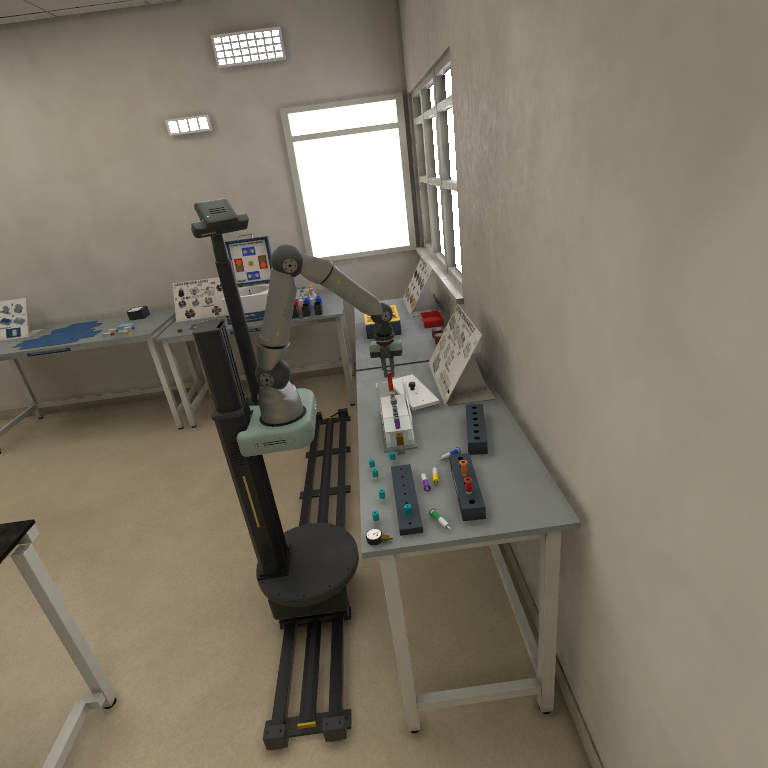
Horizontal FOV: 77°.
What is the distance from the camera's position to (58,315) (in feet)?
12.808

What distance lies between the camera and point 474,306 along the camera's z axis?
2.171m

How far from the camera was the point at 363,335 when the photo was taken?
2.671 meters

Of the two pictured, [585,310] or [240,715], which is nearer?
[585,310]

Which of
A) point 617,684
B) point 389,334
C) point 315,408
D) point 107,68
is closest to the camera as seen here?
point 617,684

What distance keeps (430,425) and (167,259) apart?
3001mm

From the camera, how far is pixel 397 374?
2.139 meters

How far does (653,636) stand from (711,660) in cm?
18.6

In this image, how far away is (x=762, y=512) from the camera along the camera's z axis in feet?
2.048

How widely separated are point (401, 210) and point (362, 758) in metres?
3.361

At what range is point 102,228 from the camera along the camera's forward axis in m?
3.653

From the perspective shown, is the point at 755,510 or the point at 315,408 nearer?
the point at 755,510

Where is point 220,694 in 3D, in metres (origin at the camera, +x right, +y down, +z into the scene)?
(-0.590, 1.121, 1.742)

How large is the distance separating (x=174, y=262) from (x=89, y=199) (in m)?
0.706

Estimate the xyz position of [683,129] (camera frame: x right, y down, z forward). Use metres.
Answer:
(0.417, -0.355, 0.673)

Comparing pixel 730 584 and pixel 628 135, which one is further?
pixel 628 135

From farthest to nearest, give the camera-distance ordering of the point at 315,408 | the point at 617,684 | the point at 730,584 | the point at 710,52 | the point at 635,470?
1. the point at 315,408
2. the point at 617,684
3. the point at 635,470
4. the point at 730,584
5. the point at 710,52

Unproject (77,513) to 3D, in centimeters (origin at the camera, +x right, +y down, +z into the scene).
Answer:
(-181.1, 76.5, 285.1)

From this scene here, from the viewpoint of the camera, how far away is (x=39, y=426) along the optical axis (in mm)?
4031

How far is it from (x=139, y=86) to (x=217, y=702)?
369.5 centimetres

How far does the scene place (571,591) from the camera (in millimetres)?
1399

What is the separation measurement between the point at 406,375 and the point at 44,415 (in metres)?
3.741

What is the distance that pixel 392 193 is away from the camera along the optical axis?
367.6 centimetres
